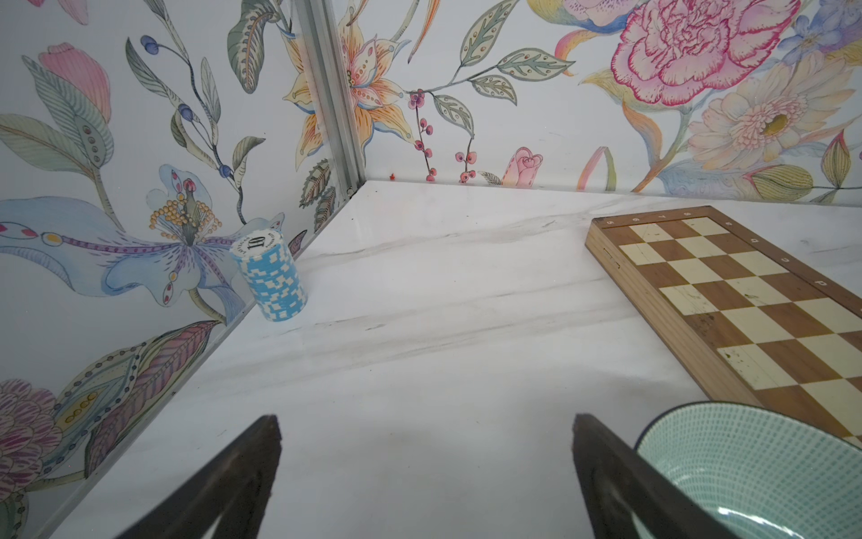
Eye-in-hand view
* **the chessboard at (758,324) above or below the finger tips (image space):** Above.
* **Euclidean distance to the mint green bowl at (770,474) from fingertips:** 157 mm.
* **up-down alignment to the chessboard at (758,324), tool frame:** 34 mm down.
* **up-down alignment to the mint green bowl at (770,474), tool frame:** 47 mm down.
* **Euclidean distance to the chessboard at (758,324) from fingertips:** 238 mm.
